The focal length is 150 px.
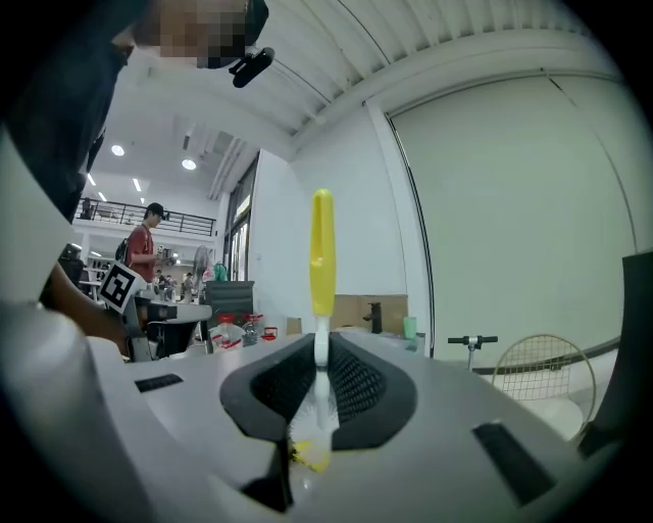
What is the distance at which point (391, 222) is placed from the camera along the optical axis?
3.044 feet

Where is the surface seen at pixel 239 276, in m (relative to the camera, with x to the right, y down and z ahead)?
(-2.034, 0.417, 3.329)

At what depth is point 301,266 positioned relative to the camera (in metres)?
1.47

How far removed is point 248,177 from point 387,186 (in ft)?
15.02

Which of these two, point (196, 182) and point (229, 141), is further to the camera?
point (196, 182)

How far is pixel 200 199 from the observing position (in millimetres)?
4660

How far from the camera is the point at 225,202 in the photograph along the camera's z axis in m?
5.01

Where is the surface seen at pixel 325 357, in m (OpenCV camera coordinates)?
(0.000, 0.067, 0.095)

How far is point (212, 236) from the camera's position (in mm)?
4961

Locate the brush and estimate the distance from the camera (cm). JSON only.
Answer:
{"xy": [320, 255], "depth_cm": 10.5}

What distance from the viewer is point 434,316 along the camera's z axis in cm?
84.0

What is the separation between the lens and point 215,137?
3.30 m

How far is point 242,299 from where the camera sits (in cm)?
143.2

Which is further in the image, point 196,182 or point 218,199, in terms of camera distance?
point 218,199

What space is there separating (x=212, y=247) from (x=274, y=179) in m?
4.52

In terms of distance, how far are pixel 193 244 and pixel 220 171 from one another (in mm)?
2699

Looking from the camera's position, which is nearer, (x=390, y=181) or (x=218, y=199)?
(x=390, y=181)

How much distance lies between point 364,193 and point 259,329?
1.49 meters
